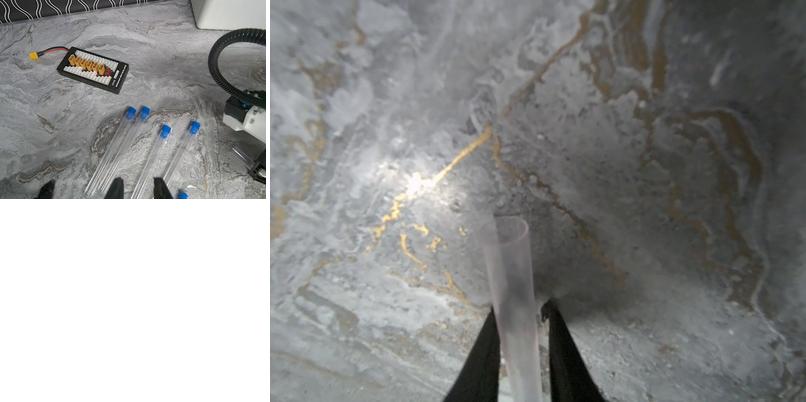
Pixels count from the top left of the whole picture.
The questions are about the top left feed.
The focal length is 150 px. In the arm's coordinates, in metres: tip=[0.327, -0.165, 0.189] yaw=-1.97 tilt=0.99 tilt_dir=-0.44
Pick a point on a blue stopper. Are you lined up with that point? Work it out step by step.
Blue stopper: pixel (131, 111)
Where the gripper would land if lowered vertically: (133, 192)
Offset right in the picture ≈ -0.007 m
Offset up in the picture ≈ 0.126 m
Picture right, in the arm's axes = (cos(yaw), sin(yaw)) = (cos(-1.97), sin(-1.97)) = (-0.389, -0.921)
Picture up, in the arm's axes = (-sin(yaw), cos(yaw)) = (0.921, -0.389)
Move = offset right × picture right + offset up × picture up = -0.007 × (-0.389, -0.921) + 0.126 × (0.921, -0.389) = (0.119, -0.043) m
Goal = tip + move = (0.327, -0.165) + (0.119, -0.043) = (0.446, -0.208) m
Length of the move = √(0.119² + (-0.043)²) = 0.127 m
Lined up (within 0.02 m)? 0.127 ≥ 0.02, so no
